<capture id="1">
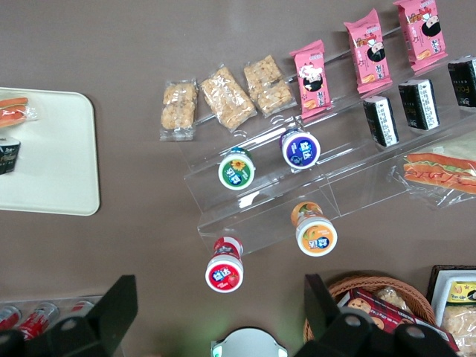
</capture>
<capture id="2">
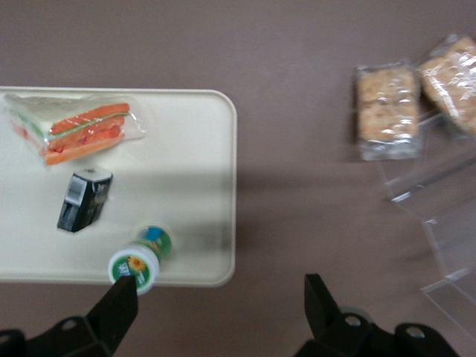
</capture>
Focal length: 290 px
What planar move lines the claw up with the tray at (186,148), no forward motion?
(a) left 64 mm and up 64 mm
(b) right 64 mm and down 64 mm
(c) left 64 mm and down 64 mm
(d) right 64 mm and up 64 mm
a
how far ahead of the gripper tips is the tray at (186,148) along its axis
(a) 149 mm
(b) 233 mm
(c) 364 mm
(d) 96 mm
b
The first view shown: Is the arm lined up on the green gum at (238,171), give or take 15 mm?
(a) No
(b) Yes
a
